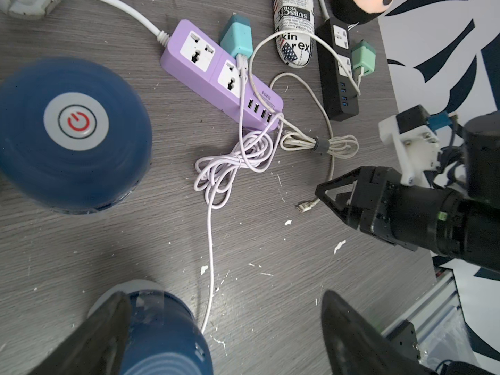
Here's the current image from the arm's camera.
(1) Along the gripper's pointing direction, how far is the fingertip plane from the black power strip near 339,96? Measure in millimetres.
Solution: 326 mm
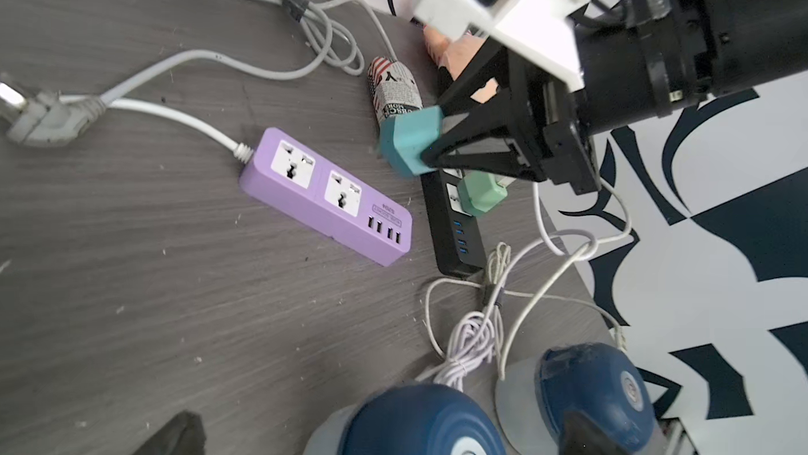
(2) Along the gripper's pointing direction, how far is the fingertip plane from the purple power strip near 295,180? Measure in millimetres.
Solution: 231 mm
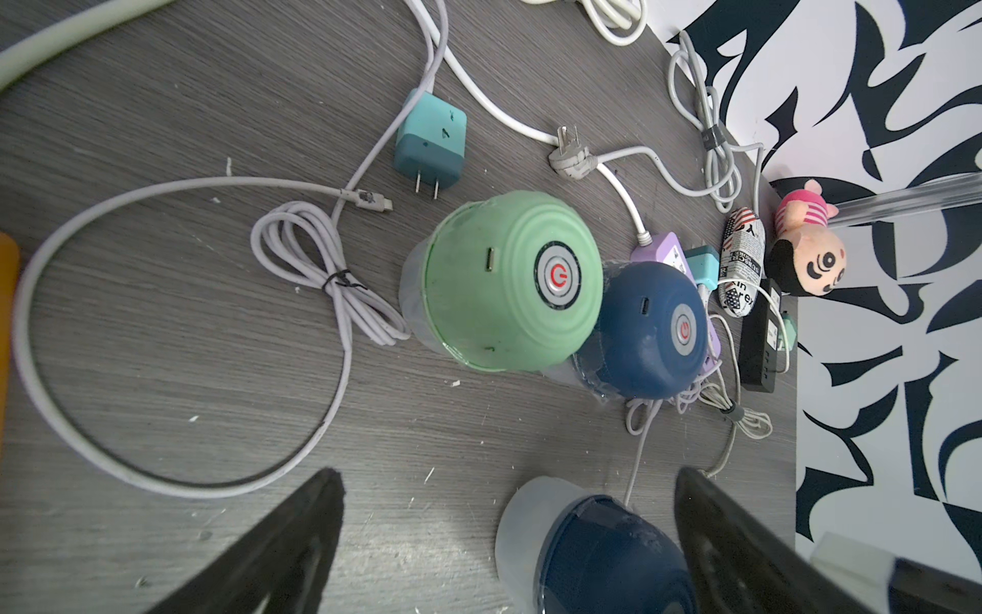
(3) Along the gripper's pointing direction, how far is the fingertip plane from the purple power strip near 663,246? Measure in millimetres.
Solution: 275 mm
